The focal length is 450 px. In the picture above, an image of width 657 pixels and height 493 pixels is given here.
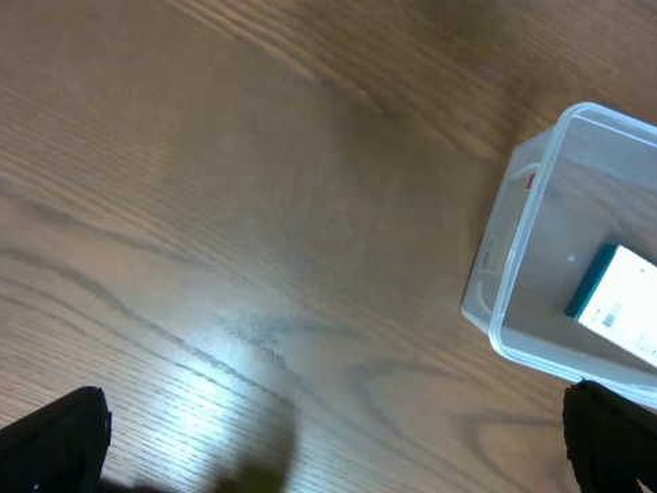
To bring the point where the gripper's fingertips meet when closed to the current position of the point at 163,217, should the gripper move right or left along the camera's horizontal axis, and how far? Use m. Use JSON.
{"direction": "left", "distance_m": 0.140}

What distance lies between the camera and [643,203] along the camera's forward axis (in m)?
0.40

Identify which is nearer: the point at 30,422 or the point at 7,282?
the point at 30,422

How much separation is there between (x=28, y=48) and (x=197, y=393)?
313 mm

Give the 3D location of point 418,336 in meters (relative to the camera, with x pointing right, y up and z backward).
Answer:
(0.080, -0.079, -0.390)

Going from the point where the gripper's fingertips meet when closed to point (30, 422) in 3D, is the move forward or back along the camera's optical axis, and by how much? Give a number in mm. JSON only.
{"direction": "back", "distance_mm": 17}

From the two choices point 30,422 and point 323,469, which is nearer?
point 30,422

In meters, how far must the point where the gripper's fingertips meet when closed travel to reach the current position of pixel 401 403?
0.32

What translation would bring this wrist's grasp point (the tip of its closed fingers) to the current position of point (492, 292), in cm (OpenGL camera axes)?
(11.5, 0.1, -22.2)

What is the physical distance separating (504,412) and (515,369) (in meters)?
0.04

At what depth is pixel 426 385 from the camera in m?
0.39

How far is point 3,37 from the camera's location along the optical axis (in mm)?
365

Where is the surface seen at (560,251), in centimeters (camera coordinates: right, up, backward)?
(21.2, -0.4, -39.4)

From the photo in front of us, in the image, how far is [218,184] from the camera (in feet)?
1.24

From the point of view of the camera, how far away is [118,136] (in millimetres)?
372

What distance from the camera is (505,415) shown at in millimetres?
397

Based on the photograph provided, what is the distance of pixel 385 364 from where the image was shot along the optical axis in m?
0.39

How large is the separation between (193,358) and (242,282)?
0.08 meters

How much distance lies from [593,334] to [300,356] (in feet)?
0.89

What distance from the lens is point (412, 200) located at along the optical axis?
38.6cm

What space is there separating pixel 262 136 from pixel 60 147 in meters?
0.16

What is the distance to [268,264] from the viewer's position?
1.252 ft

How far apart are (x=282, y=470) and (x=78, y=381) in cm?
18.7

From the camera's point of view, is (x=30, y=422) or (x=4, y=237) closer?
(x=30, y=422)

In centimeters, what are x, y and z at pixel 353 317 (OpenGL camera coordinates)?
(2.2, -6.1, -38.7)
